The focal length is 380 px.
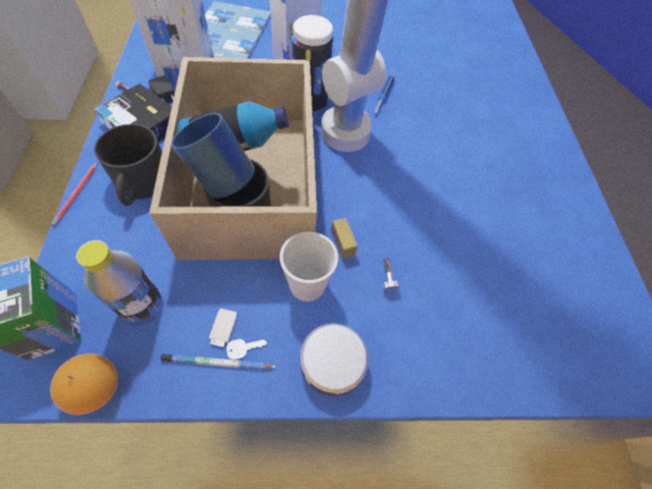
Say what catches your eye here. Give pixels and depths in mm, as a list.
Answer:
- bolt (389,278): 552 mm
- box (36,311): 412 mm
- plug (222,327): 510 mm
- jar (315,51): 627 mm

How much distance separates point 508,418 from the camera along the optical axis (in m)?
0.485

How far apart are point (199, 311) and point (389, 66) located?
639 mm

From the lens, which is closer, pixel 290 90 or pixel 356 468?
pixel 290 90

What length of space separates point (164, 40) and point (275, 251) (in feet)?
1.452

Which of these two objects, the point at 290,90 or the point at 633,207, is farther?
the point at 633,207

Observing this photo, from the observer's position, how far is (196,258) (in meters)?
0.561

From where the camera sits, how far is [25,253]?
150.0 cm

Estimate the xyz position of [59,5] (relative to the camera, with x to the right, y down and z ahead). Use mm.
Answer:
(-1241, -1113, 1792)

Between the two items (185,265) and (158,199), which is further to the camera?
(185,265)

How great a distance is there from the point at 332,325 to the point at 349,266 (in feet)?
0.371

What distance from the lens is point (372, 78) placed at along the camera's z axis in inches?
23.08

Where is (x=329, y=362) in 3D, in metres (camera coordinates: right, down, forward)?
(0.004, 0.143, 0.469)

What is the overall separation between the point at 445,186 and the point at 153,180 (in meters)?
0.479

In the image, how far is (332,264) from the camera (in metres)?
0.497

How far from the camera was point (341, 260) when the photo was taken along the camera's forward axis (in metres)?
0.581

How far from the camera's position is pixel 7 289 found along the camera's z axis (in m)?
0.413

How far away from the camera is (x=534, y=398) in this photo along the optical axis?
0.497 m
